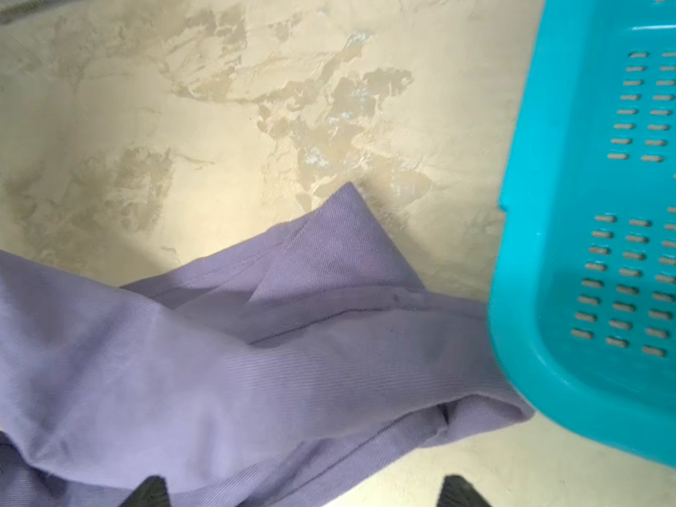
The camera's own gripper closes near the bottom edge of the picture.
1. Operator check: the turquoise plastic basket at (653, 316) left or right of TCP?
Right.
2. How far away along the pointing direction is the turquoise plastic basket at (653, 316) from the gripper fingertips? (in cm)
10.3 centimeters.
